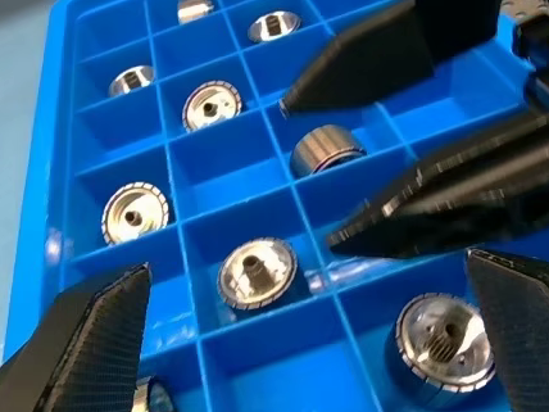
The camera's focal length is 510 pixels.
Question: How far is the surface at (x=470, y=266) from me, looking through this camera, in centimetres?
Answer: 10.1 centimetres.

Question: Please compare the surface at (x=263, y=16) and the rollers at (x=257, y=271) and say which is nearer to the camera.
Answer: The rollers at (x=257, y=271).

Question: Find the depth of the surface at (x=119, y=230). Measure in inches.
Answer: 9.4 inches.

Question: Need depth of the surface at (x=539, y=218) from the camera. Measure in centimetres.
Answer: 10.3 centimetres.

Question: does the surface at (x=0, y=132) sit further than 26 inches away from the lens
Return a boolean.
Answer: False

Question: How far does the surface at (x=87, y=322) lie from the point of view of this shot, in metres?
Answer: 0.075 metres.

